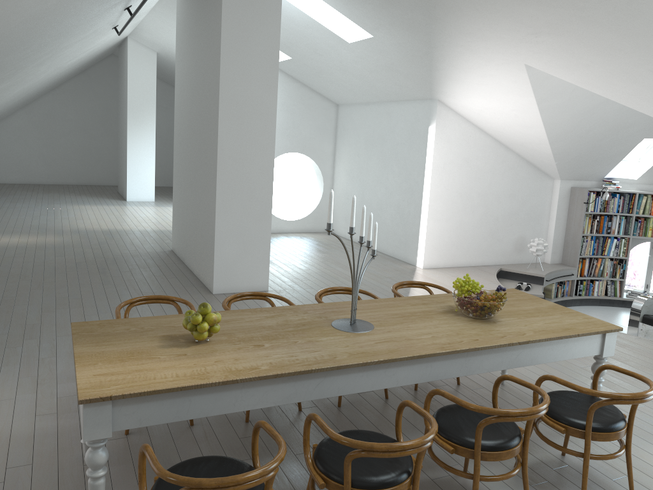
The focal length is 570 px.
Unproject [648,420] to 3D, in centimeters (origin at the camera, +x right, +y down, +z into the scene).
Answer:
(241, 143, 422)

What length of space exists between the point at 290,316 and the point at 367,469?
1.26 m

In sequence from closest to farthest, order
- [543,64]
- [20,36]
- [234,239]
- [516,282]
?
[20,36], [543,64], [234,239], [516,282]

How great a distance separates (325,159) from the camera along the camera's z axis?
11556mm

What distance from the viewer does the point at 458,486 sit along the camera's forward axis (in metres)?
3.25

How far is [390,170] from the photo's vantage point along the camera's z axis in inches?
382

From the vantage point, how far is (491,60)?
646 cm

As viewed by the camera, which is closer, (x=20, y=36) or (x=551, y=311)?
(x=551, y=311)

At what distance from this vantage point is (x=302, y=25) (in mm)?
8010

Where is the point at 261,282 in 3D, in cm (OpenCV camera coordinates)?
(-81, 68, 704)

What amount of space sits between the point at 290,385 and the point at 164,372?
0.61 m

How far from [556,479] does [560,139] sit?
588cm

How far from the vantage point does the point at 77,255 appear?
27.4 ft

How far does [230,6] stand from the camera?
632cm

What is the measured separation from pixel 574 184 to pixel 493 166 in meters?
1.78

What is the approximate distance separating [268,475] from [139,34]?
1318 cm

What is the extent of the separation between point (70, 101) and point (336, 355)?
1711 cm

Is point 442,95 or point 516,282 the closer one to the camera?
point 442,95

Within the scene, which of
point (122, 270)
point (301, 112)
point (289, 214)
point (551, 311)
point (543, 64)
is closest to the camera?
point (551, 311)

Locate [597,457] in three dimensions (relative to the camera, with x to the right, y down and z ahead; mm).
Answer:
(1466, 1244, 3061)

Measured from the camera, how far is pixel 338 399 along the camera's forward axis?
13.5 feet

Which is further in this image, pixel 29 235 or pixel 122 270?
pixel 29 235

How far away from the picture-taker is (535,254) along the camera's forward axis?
9.30m
